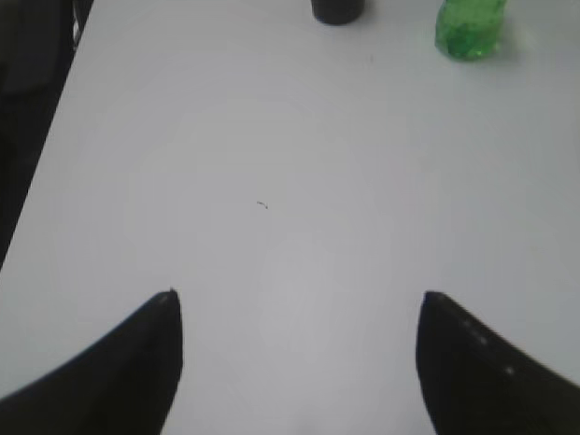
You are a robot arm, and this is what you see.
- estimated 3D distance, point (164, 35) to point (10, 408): 54 centimetres.
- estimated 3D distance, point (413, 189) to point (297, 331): 16 centimetres.
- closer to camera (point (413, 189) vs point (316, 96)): Point (413, 189).
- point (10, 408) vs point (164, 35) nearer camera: Point (10, 408).
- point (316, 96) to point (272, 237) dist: 17 centimetres.
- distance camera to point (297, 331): 35 centimetres.
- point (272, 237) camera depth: 39 centimetres.
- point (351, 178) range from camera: 42 centimetres.
